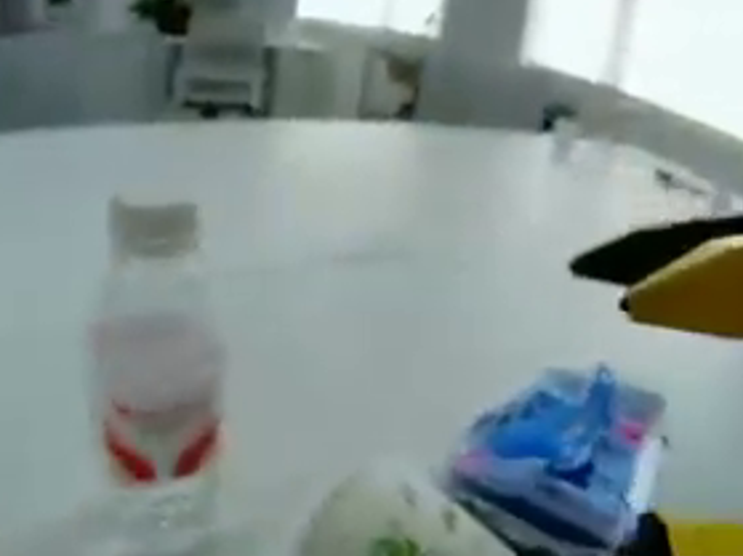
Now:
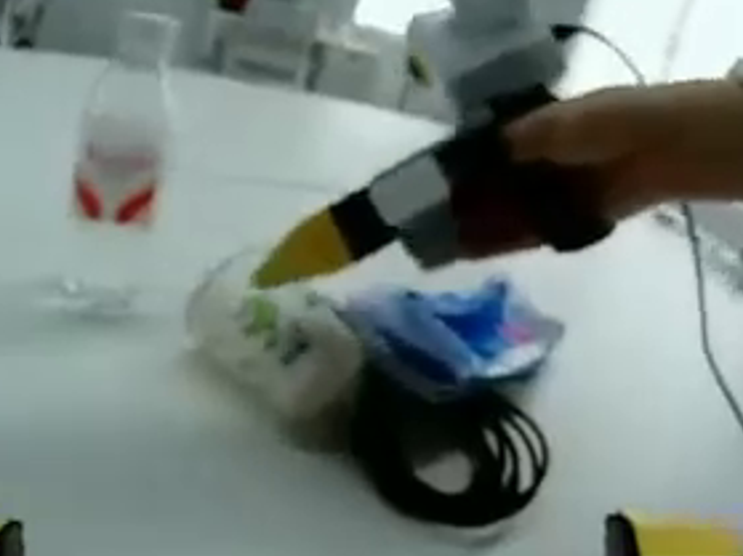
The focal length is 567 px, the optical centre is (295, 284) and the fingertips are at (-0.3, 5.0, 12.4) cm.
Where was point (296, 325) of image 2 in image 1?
out of view
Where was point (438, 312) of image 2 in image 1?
[565, 469]
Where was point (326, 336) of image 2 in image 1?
out of view
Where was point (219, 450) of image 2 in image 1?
out of view
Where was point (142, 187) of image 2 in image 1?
[198, 430]
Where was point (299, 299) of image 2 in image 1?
[434, 520]
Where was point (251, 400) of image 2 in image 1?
out of view
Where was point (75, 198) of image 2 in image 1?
[113, 463]
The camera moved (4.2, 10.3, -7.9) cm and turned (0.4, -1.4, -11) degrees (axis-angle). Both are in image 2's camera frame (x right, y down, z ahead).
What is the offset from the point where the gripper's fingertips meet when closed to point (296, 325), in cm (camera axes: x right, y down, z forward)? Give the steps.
Same point in image 1: out of view, so can't triangulate
Depth ≈ 28.3 cm
Right of the camera = (x - centre x) · depth / focal length = (296 - 295) · 28.3 / 567 = 0.0 cm
Down from the camera = (y - centre y) · depth / focal length = (325 - 284) · 28.3 / 567 = 2.0 cm
Offset = (right, down, depth) - fingertips = (0.0, 2.0, 28.3) - (-0.3, 5.0, 12.4) = (0.3, -3.0, 15.9) cm
If I closed now, would that point be between the fingertips? no
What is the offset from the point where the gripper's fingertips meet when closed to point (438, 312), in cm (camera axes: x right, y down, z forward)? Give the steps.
Same point in image 1: (565, 469)
Lens distortion: too large to triangulate
Depth ≈ 33.0 cm
Right of the camera ≈ 8.5 cm
Down from the camera ≈ 1.7 cm
Offset = (right, down, depth) - fingertips = (8.5, 1.7, 33.0) - (-0.3, 5.0, 12.4) = (8.8, -3.3, 20.6) cm
If I closed now, would that point be between the fingertips? no
